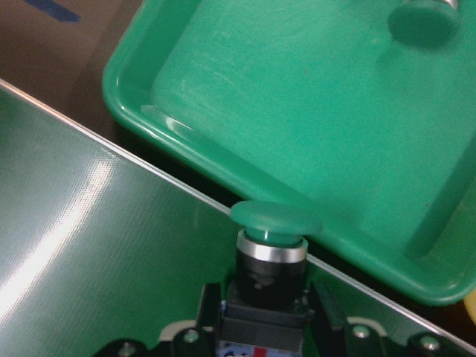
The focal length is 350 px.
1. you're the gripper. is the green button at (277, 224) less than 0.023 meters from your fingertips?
No.
